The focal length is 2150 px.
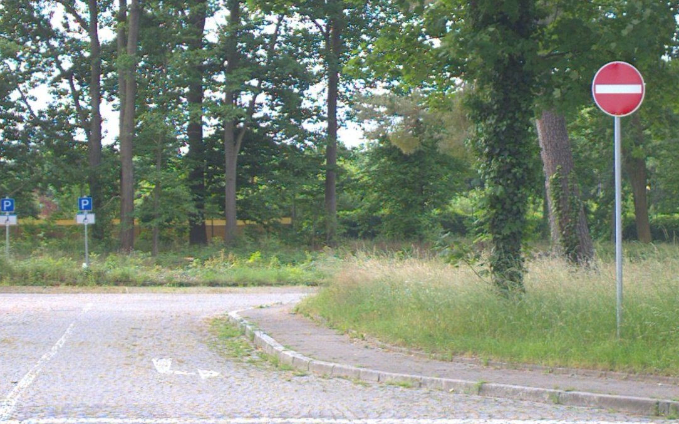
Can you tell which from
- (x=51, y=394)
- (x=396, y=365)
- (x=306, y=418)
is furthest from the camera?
(x=396, y=365)

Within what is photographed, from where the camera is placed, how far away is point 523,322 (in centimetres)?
2554

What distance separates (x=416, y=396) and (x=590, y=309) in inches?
156

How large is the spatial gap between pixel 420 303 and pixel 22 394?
1108 cm

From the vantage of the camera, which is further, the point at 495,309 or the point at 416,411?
the point at 495,309

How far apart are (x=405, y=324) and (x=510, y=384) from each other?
7681mm

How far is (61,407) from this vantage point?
19.0 meters

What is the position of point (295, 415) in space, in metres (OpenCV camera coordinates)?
(-0.37, 1.75, 18.52)

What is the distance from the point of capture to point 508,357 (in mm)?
24613

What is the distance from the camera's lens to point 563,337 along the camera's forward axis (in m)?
25.2

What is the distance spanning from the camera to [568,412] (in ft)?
62.8

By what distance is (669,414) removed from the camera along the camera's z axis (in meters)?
19.7

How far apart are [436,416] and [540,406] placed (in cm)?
214

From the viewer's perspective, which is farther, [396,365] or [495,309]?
[495,309]

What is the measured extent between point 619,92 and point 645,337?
8.72 feet

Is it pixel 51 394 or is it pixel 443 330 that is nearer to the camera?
pixel 51 394

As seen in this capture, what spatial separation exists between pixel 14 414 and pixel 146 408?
131cm

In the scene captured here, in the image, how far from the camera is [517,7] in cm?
2755

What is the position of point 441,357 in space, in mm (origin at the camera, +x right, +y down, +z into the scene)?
(1237, 1758, 26055)

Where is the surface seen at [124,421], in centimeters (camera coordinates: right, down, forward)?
(-178, 172, 1771)

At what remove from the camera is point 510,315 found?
1034 inches

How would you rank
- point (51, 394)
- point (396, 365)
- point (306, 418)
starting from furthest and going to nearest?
point (396, 365) → point (51, 394) → point (306, 418)

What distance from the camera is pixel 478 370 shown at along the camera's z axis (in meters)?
23.8
